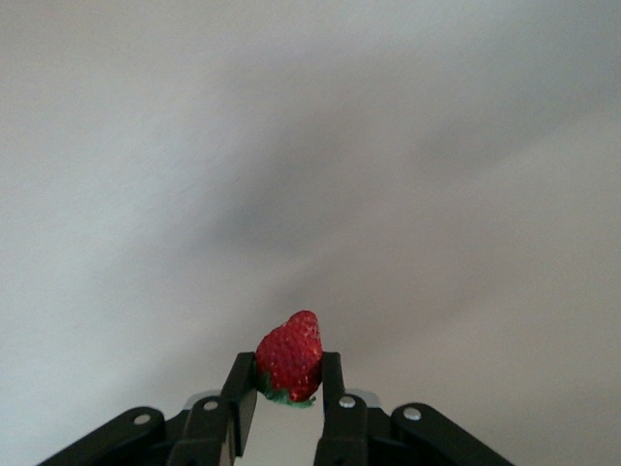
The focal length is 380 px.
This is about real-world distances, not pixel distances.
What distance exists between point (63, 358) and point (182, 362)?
0.422 ft

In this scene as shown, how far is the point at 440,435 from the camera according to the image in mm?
98

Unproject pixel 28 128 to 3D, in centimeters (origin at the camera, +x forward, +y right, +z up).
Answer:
(27.5, -21.0, 7.8)

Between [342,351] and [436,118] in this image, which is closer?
[436,118]

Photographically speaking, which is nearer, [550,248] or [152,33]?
[152,33]

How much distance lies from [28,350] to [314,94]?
0.39 m

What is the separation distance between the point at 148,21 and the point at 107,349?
0.30 m

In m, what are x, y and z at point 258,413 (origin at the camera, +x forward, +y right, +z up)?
(0.406, -0.059, -0.194)

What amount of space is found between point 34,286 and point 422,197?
0.35 m

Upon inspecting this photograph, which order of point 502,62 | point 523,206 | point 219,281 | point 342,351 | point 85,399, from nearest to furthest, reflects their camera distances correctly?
point 502,62 → point 523,206 → point 219,281 → point 342,351 → point 85,399

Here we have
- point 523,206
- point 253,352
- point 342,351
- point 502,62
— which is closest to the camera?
point 253,352

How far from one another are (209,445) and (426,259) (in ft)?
0.77

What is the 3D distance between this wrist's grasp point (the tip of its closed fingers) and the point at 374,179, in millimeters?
152

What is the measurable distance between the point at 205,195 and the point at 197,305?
4.24 inches

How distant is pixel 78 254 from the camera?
1.052 feet

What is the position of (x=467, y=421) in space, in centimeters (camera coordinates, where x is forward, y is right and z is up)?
(37.7, 15.6, -19.0)

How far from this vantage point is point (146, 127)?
10.49 inches

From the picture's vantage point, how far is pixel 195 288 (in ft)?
1.07

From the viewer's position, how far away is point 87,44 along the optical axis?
0.24 m

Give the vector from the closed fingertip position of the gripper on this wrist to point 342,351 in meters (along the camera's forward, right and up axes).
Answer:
(0.184, 0.038, -0.049)

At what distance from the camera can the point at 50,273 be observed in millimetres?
332

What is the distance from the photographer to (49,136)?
27.7cm

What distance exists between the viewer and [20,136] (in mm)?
279

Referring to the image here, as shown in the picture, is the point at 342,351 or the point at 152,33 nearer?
the point at 152,33

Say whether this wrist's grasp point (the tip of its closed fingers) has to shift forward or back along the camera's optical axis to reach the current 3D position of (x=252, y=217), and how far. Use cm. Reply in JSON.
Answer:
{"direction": "forward", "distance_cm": 12.6}

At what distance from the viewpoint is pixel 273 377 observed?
0.483 feet

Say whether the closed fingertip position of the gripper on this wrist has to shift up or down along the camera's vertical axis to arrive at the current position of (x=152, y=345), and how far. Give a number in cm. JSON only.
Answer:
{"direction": "down", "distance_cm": 4.8}
